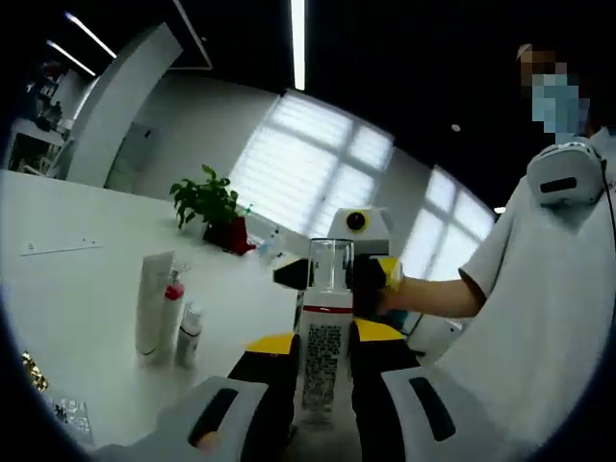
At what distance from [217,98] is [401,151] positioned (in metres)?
2.845

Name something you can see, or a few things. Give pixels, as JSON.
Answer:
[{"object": "white table", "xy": [77, 317]}, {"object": "clear sachet", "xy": [69, 416]}]

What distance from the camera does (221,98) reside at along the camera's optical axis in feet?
7.710

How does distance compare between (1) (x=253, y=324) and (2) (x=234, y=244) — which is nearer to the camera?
(1) (x=253, y=324)

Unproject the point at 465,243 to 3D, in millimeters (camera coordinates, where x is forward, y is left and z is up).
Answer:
(2640, -2488, -192)

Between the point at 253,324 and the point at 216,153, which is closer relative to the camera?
the point at 253,324

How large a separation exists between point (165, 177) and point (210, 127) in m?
0.963

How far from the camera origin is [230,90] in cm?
236.0

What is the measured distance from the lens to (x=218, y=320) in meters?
0.422

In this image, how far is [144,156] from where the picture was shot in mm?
2223

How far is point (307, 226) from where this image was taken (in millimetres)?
2558

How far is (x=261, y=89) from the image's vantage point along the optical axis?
7.877 feet

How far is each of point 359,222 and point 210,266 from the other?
659mm

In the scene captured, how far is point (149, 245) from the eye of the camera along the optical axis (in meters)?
0.538

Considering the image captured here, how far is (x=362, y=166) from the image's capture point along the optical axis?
8.465ft

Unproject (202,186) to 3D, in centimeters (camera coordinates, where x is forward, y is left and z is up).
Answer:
(87.5, 53.3, 21.8)

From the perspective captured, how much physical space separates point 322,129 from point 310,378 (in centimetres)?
284.7

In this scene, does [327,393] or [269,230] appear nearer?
[327,393]
